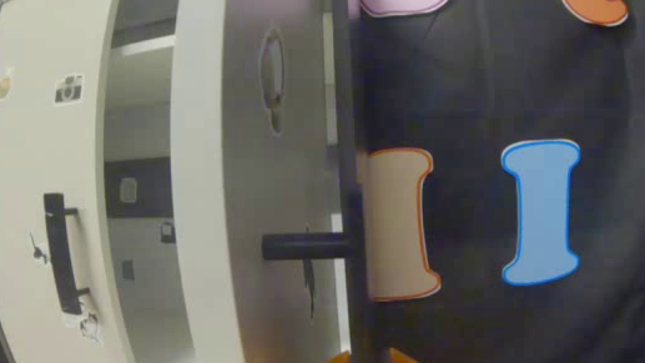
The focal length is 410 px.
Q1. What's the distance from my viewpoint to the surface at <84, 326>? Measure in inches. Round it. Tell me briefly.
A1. Along the camera's viewing axis, the surface at <84, 326> is 16in out.

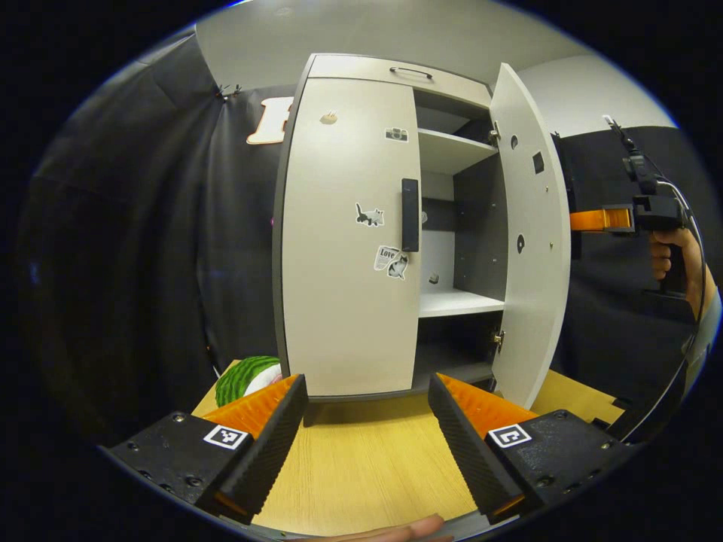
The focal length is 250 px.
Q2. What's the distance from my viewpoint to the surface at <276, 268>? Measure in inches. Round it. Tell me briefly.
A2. Along the camera's viewing axis, the surface at <276, 268> is 15in out.

